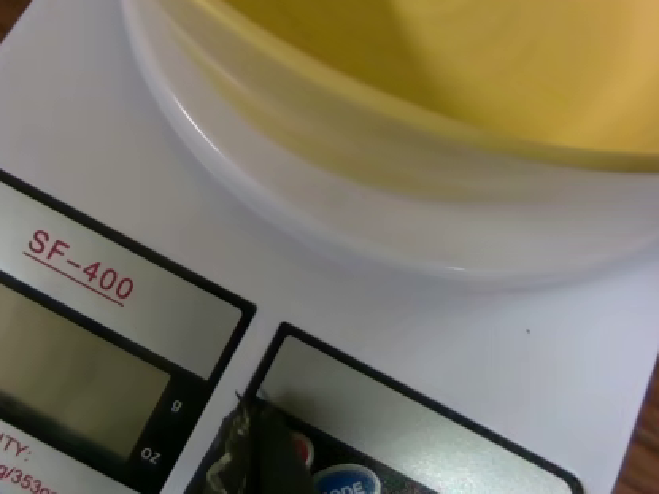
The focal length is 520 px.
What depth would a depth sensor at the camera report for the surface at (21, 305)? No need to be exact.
The estimated depth of the surface at (21, 305) from the camera is 0.09 meters.

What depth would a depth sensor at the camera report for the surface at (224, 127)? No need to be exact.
The estimated depth of the surface at (224, 127) from the camera is 0.09 meters.

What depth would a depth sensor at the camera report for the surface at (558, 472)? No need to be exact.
The estimated depth of the surface at (558, 472) from the camera is 0.11 meters.

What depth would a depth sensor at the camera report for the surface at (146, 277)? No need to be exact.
The estimated depth of the surface at (146, 277) from the camera is 0.10 meters.

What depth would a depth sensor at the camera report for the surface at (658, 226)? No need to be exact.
The estimated depth of the surface at (658, 226) from the camera is 0.11 meters.

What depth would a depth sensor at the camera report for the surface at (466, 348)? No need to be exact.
The estimated depth of the surface at (466, 348) from the camera is 0.11 meters.

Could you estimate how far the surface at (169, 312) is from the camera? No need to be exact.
The picture puts the surface at (169, 312) at a depth of 0.10 meters.

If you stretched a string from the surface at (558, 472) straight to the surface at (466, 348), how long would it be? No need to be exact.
A straight line from the surface at (558, 472) to the surface at (466, 348) would be 0.03 meters long.

